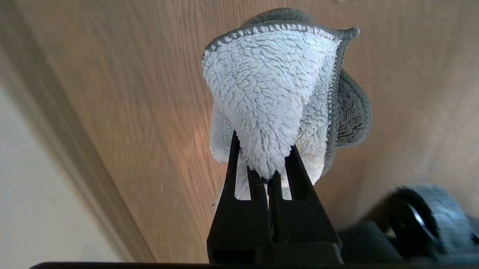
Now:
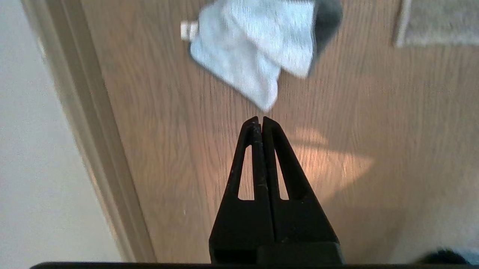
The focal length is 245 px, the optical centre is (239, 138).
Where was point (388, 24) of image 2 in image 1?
out of view
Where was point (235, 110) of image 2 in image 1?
[193, 82]
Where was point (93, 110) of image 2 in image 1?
[45, 100]
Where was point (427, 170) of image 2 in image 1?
[380, 119]
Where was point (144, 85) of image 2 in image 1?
[96, 68]
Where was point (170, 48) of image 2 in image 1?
[115, 26]
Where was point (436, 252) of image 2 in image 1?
[395, 191]
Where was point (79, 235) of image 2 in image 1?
[56, 224]
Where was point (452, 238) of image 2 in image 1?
[407, 177]
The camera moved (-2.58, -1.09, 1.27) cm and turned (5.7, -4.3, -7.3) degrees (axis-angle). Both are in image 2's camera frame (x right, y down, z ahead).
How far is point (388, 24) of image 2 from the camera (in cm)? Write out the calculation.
Same point in image 1: out of view, so can't triangulate
Estimated depth: about 29.2 cm
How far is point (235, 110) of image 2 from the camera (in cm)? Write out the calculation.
Same point in image 1: (193, 82)
Lens distortion: small
Corrected for the turn = (193, 82) rotated by (-5.7, 4.3, 7.3) degrees = (218, 103)
Disparity in x = 218 - 235 = -17 px
Pixels from centre = 218 - 239 = -21 px
Depth = (focal length * move right - pixels from centre * move ahead) / disparity = (245 * (-2.58) - (-21) * 1.27) / (-17) = (-632.1 - (-26.67)) / (-17) = -605.43 / (-17) = 35.6 cm
